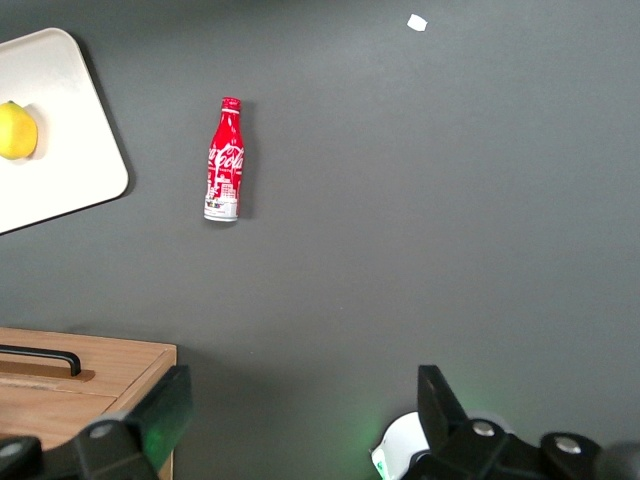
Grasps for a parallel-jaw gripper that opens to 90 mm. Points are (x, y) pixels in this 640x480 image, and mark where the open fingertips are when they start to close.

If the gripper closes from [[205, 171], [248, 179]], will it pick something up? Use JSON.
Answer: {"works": true}

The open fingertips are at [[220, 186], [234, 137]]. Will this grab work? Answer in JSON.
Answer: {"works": false, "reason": "too_narrow"}

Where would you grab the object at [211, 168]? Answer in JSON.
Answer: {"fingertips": [[206, 157], [249, 163]]}

